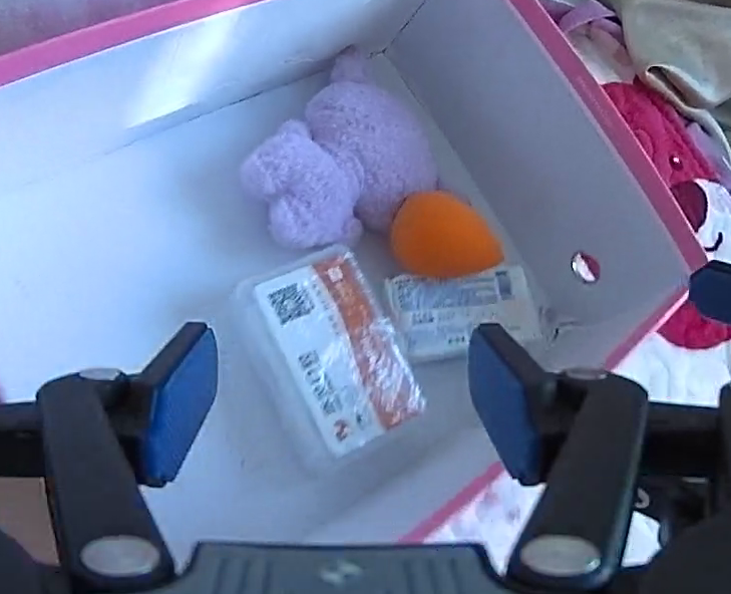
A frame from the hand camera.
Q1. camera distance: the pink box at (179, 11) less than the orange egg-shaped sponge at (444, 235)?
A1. yes

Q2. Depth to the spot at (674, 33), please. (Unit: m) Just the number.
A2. 0.483

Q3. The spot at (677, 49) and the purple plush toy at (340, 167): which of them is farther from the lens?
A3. spot at (677, 49)

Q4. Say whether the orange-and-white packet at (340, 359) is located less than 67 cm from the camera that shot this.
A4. yes

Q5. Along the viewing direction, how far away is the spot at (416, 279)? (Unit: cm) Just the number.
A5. 35.6

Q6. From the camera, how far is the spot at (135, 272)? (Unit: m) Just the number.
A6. 0.322

